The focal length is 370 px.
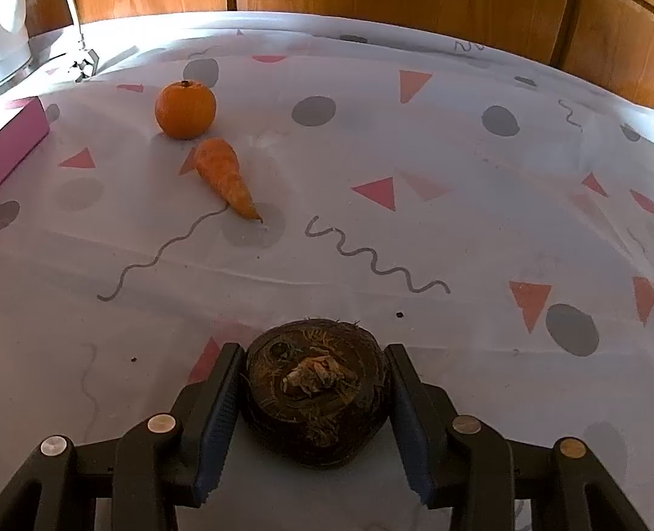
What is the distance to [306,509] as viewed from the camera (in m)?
0.092

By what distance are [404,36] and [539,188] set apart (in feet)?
0.758

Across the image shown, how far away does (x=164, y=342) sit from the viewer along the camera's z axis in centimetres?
12.3

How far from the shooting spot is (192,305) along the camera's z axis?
0.135 meters

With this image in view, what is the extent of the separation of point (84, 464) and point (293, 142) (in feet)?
0.641

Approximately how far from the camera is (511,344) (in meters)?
0.135

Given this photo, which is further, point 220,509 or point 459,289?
point 459,289

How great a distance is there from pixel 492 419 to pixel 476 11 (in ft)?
1.285

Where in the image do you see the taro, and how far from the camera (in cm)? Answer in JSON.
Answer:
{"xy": [318, 391], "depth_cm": 9.5}

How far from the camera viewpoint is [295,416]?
0.092m

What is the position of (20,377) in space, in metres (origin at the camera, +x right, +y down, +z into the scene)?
(-0.114, 0.044, 0.101)

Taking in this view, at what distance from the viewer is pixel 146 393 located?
0.359 feet

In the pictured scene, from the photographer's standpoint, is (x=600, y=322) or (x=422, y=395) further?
(x=600, y=322)

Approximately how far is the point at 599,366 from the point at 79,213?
257 millimetres

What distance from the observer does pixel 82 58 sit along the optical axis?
267mm

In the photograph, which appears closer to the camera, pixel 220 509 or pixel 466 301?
pixel 220 509

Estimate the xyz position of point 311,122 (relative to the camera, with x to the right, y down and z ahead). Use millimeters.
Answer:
(-10, -91, 228)

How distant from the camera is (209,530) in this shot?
83 millimetres
